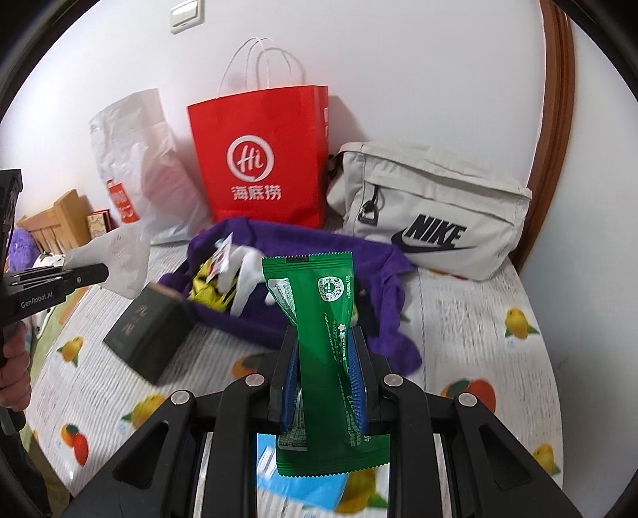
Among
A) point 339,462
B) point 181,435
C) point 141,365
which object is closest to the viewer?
point 181,435

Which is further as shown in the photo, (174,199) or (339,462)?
(174,199)

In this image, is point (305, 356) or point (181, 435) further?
point (305, 356)

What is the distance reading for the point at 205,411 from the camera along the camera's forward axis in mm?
63

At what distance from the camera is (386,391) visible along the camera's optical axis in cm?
7.1

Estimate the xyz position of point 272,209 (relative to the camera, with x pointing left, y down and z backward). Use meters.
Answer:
(0.094, -0.112, -0.435)

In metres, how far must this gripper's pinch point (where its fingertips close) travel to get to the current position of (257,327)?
0.166

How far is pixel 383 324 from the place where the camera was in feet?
0.941

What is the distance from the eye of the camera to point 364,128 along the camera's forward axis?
0.421 metres

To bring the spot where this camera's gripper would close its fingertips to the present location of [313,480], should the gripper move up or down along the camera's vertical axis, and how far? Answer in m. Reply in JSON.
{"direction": "down", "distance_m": 0.126}

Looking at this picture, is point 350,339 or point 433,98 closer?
point 350,339

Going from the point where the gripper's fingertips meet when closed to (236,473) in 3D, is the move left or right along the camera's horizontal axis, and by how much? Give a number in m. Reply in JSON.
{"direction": "left", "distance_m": 0.021}

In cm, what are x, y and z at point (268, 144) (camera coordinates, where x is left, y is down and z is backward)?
(9.0, -20.5, -35.1)

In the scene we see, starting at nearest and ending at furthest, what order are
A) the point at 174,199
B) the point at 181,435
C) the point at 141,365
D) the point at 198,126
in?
the point at 181,435, the point at 141,365, the point at 198,126, the point at 174,199

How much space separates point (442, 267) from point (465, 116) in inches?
12.58

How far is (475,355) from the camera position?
273mm

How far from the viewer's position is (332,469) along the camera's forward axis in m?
0.077

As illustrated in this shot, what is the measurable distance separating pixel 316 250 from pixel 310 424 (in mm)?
347

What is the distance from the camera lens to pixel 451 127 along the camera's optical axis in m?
0.385

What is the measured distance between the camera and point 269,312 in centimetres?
33.1

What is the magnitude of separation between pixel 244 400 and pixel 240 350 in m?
0.247

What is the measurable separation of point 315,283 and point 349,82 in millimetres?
429

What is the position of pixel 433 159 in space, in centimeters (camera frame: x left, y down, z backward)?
(-17.1, -17.5, -32.9)

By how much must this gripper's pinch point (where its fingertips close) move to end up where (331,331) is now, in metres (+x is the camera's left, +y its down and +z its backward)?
(-0.003, -0.006, 0.008)

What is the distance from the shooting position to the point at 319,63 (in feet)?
1.111

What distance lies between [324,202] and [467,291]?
1.000ft

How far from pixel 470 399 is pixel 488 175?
1.284 ft
